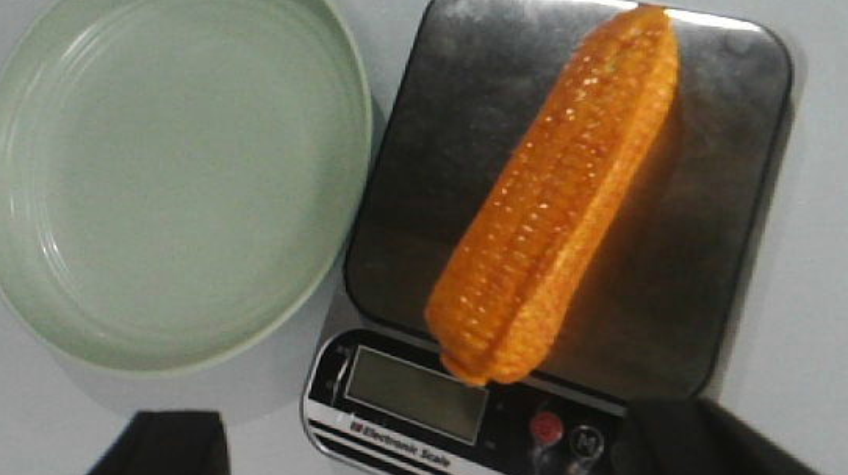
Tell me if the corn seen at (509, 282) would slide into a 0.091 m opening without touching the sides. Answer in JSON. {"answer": true}
